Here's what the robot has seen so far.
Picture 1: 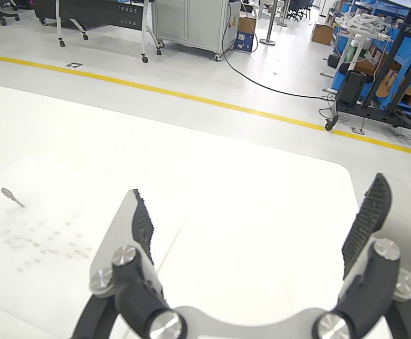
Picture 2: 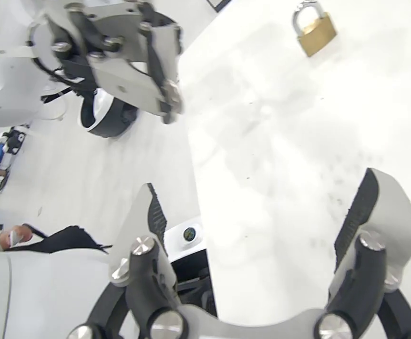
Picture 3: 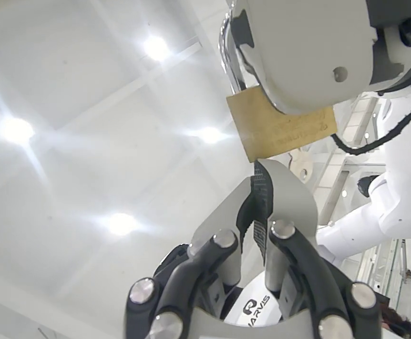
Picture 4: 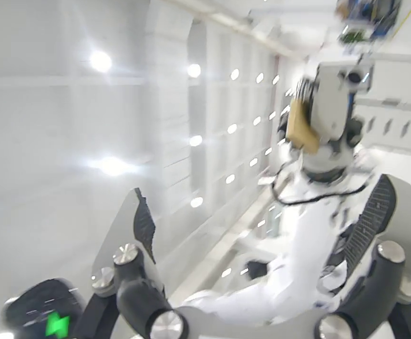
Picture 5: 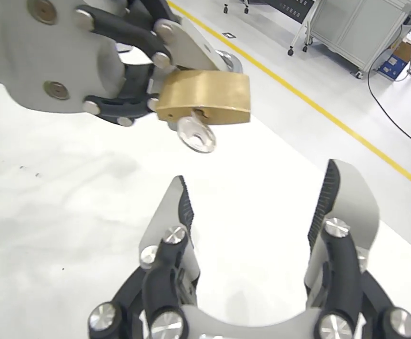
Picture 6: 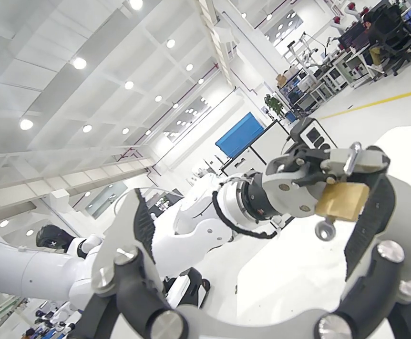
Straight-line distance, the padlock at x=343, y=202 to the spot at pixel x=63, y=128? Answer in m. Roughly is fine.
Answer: about 5.7 m
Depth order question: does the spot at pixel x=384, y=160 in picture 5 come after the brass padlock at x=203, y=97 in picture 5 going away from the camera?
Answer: yes
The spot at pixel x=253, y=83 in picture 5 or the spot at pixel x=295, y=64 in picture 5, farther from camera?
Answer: the spot at pixel x=295, y=64 in picture 5
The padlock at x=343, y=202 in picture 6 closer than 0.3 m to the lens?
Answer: yes
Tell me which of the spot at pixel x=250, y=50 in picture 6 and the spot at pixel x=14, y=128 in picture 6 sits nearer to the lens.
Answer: the spot at pixel x=14, y=128 in picture 6
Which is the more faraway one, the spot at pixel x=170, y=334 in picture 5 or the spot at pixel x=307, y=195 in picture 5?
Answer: the spot at pixel x=307, y=195 in picture 5
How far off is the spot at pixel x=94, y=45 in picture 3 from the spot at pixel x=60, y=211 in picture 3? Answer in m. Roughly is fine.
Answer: about 3.3 m
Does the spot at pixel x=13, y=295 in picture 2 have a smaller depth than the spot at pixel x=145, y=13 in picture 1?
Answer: yes
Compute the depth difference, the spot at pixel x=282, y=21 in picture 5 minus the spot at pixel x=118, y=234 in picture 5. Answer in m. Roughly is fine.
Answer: about 2.9 m
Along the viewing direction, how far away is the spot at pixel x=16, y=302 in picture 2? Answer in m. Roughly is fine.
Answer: about 0.3 m
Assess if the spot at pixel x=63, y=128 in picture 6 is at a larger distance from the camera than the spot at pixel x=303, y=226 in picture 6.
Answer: yes
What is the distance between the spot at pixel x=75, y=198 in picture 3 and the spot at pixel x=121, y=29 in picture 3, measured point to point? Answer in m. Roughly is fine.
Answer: about 3.5 m
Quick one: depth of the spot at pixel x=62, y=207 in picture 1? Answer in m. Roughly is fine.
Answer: about 0.4 m
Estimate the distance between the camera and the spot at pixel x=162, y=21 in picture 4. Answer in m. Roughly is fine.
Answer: about 5.2 m
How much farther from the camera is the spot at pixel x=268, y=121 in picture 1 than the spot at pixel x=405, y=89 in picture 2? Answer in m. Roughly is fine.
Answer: 1.8 m
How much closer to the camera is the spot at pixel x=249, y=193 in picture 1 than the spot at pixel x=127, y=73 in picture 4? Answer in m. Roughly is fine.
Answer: 4.9 m
